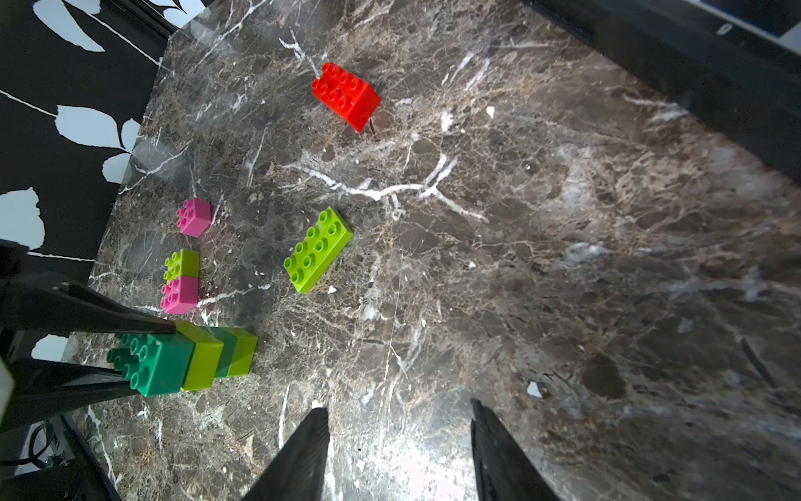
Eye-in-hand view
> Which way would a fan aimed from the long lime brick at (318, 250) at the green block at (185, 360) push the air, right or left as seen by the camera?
left
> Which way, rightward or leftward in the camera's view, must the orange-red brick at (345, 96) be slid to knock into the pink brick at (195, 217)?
leftward
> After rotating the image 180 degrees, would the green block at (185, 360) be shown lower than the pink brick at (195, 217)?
no
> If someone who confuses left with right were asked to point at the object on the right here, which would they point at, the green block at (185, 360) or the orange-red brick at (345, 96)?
the green block
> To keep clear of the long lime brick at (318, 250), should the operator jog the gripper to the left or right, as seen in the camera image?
right
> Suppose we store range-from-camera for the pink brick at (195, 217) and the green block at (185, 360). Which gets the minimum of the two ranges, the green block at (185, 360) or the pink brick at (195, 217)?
the green block
